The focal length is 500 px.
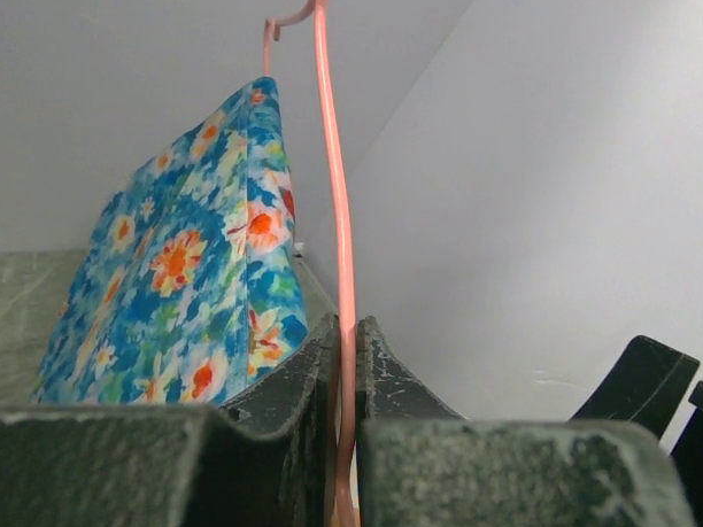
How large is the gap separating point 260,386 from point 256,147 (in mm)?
210

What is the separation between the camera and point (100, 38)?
1.565 feet

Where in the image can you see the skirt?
(175, 264)

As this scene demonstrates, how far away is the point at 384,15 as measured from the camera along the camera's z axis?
0.640 m

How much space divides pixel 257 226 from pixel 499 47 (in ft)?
1.875

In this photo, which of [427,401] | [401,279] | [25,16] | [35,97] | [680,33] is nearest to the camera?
[427,401]

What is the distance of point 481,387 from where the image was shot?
727 millimetres

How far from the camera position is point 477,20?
69.1cm

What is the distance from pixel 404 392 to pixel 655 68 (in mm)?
627

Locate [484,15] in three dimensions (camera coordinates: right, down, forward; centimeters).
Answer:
(18.6, -34.7, 68.4)

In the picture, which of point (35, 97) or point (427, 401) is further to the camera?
point (35, 97)

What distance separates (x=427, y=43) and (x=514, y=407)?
1.771ft

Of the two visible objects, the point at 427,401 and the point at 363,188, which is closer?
the point at 427,401

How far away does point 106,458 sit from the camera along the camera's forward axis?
0.033 metres

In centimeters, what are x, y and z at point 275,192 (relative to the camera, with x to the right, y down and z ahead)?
(-3.9, -3.6, 25.6)

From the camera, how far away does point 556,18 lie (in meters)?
0.620

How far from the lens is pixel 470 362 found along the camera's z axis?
2.414ft

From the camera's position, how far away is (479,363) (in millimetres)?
726
